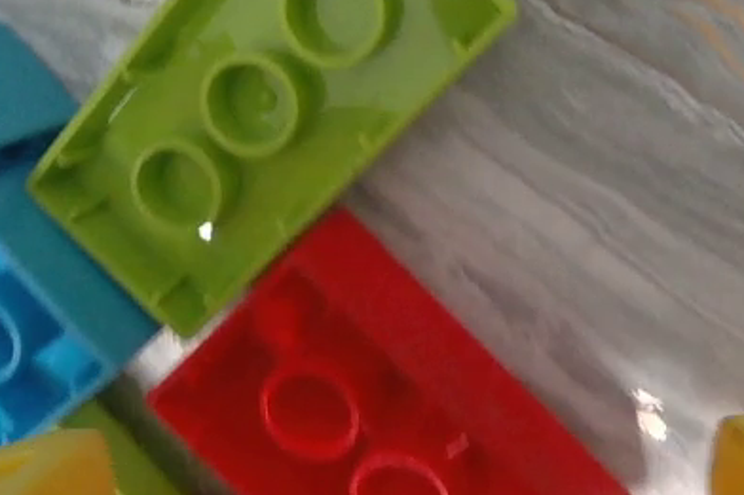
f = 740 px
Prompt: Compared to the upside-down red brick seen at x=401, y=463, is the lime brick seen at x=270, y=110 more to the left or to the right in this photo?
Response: left

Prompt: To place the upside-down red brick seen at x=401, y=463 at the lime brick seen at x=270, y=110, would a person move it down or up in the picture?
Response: up

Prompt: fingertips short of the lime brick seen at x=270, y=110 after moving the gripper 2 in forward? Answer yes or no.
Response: no

